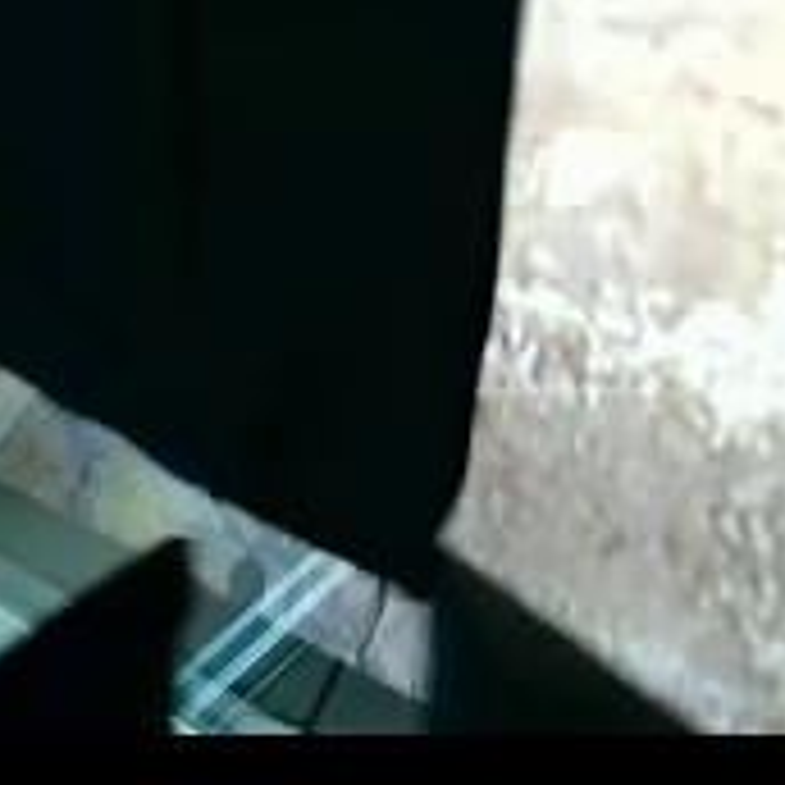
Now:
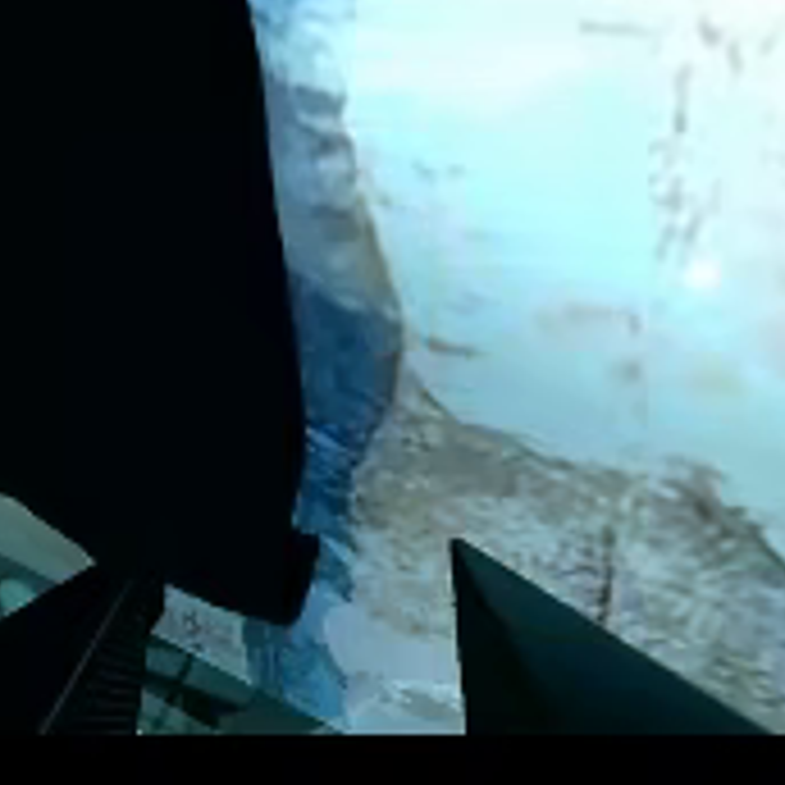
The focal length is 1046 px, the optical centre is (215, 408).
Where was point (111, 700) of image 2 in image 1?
on the gripper
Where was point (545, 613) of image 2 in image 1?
on the gripper
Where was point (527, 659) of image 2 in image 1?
on the gripper
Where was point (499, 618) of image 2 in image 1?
on the gripper
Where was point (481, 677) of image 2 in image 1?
on the gripper
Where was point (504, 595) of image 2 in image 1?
on the gripper
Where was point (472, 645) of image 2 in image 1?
on the gripper
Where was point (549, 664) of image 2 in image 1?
on the gripper
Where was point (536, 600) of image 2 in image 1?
on the gripper
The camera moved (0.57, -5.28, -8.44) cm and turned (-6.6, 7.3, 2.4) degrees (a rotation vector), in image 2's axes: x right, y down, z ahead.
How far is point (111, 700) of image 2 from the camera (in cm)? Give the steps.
In image 1: it moves with the camera, so can't triangulate
Depth by eye ~ 14.1 cm
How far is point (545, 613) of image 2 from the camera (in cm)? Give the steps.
In image 1: it moves with the camera, so can't triangulate
Depth by eye ~ 13.4 cm
